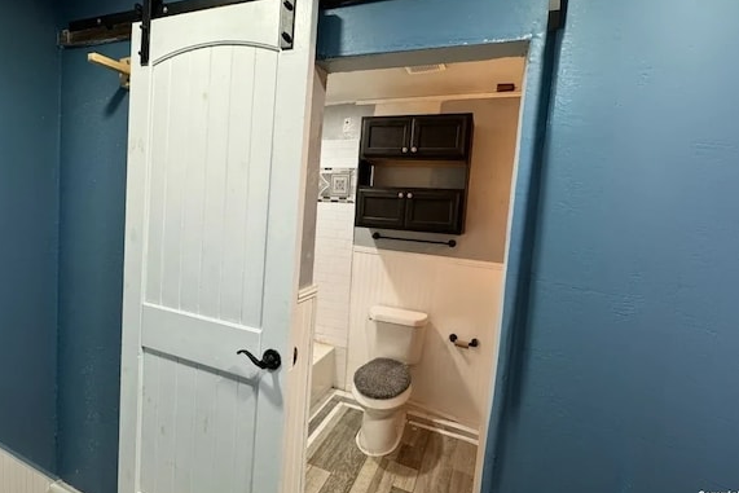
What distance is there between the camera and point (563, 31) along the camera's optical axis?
0.80 metres

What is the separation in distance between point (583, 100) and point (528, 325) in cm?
58

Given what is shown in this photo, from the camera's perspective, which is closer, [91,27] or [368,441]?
[91,27]

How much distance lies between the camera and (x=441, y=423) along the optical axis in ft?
7.72

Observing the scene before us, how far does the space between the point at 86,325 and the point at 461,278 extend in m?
2.09

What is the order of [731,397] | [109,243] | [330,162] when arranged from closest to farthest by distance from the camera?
[731,397]
[109,243]
[330,162]

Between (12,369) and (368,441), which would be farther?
(368,441)

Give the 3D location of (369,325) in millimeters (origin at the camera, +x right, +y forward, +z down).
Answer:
(-5, 2512, 601)

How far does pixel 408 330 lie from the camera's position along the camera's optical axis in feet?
7.48

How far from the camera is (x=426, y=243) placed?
7.74 ft

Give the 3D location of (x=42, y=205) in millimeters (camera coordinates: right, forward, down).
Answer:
(-1438, 1395, -184)

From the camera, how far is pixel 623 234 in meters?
0.78

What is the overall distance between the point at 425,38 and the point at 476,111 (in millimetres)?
1423

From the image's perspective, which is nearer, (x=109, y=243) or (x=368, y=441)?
(x=109, y=243)

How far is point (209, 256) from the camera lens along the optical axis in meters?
1.06

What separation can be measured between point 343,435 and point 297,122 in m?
2.05

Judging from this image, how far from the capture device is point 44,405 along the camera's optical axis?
149cm

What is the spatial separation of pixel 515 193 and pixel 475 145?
1.48m

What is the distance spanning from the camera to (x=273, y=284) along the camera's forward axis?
0.97 m

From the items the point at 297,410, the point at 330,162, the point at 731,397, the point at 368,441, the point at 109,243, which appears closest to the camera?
the point at 731,397

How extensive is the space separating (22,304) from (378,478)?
6.32ft

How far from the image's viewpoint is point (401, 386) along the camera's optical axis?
197 centimetres

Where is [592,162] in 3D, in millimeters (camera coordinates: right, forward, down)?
(543, 796, -207)
